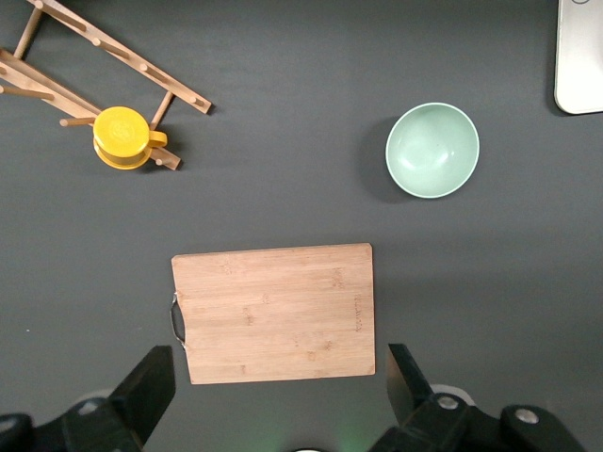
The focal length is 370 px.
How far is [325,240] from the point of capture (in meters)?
0.61

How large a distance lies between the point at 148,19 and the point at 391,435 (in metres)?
0.63

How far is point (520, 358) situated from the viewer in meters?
0.65

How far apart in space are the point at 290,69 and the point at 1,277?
60.1 cm

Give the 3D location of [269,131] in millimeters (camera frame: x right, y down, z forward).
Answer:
(-54, -154, 570)

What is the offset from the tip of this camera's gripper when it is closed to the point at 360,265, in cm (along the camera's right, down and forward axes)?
(10.2, -0.4, 43.7)

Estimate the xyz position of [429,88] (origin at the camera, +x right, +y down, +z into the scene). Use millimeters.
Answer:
(191, -217, 555)

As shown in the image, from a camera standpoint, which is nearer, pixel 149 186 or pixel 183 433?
pixel 149 186

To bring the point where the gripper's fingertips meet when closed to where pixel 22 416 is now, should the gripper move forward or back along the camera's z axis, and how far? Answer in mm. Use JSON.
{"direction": "back", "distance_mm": 65}

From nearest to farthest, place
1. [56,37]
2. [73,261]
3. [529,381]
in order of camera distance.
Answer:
[56,37]
[73,261]
[529,381]

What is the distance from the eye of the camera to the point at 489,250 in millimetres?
608

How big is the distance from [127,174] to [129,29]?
8.50 inches

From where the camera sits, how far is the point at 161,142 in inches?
20.19

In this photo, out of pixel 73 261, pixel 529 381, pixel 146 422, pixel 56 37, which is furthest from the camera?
pixel 529 381

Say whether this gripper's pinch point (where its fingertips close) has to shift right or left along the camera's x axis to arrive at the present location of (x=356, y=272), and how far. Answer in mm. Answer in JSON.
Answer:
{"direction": "right", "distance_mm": 97}

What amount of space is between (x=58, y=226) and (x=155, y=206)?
0.17 metres

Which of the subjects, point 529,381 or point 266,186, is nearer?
point 266,186

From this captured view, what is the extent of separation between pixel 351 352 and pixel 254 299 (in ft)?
0.64

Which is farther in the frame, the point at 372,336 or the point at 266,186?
the point at 372,336

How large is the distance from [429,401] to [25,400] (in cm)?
83.7

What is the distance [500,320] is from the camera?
25.00 inches

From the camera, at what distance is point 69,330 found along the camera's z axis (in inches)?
25.36

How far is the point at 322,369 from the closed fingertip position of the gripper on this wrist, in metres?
0.52

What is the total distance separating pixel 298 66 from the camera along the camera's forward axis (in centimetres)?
55.0

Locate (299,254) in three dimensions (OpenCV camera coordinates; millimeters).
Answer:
(-8, 41, 599)

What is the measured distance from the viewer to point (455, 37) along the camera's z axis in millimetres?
540

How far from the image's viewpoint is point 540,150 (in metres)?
0.57
